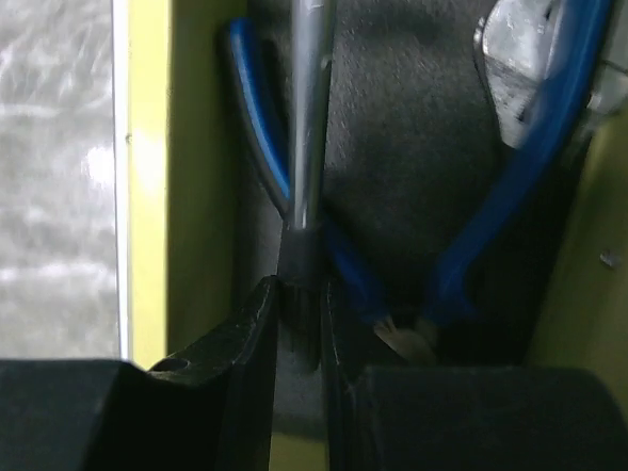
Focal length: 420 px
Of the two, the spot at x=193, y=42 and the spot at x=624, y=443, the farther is the spot at x=193, y=42.
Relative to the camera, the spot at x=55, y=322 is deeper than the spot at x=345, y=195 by 39 mm.
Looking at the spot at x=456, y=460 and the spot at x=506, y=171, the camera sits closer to the spot at x=456, y=460.
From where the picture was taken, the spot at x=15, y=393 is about 32 mm away.
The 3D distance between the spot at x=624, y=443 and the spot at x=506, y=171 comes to 117 mm.
